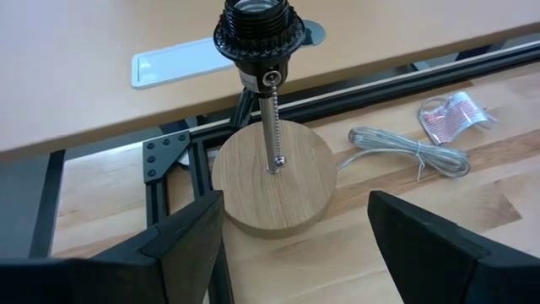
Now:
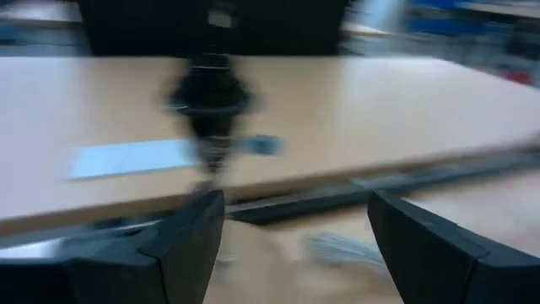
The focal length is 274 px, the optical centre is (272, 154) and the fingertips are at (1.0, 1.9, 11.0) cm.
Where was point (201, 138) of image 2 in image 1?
[246, 74]
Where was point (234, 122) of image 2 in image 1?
[277, 61]
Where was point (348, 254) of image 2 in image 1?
[385, 145]
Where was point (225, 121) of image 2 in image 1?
[270, 62]
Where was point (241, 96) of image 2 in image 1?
[289, 36]
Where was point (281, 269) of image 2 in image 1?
[327, 162]
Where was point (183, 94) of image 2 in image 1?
[228, 39]
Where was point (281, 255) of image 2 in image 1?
[327, 149]
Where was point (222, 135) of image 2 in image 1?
[268, 71]
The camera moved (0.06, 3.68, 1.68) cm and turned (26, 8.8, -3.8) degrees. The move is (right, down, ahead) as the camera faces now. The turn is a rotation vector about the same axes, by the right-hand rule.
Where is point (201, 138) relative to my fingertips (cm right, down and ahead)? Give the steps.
In image 1: (246, 74)
Lens distortion: small
With the camera's turn undone = (246, 74) rotated by (-26, -8.8, 3.8) degrees = (204, 198)
Disparity in y = 198 - 138 = 60 px
Pixels from centre = 198 - 154 = 44 px
Depth = (focal length * move down - pixels from centre * move ahead) / disparity = (274 * 3.68 - 44 * 1.68) / 60 = (1008.32 - 73.92) / 60 = 934.4 / 60 = 15.6 cm
Right of the camera = (x - centre x) * depth / focal length = (201 - 272) * 15.6 / 274 = -4.0 cm
Down from the camera = (y - centre y) * depth / focal length = (138 - 154) * 15.6 / 274 = -0.9 cm
Offset = (right, down, depth) - fingertips = (-4.0, -0.9, 15.6) - (1.0, 1.9, 11.0) = (-5.0, -2.8, 4.6) cm
Between the fingers? no
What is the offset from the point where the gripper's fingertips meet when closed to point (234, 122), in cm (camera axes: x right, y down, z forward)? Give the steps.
In image 1: (277, 61)
Lens distortion: small
With the camera's turn undone = (277, 61) rotated by (-26, -8.8, 3.8) degrees = (237, 188)
Disparity in y = 188 - 122 = 66 px
Pixels from centre = 188 - 154 = 34 px
Depth = (focal length * move down - pixels from centre * move ahead) / disparity = (274 * 3.68 - 34 * 1.68) / 66 = (1008.32 - 57.12) / 66 = 951.2 / 66 = 14.4 cm
Right of the camera = (x - centre x) * depth / focal length = (234 - 272) * 14.4 / 274 = -2.0 cm
Down from the camera = (y - centre y) * depth / focal length = (122 - 154) * 14.4 / 274 = -1.7 cm
Offset = (right, down, depth) - fingertips = (-2.0, -1.7, 14.4) - (1.0, 1.9, 11.0) = (-3.0, -3.6, 3.4) cm
Between the fingers? no
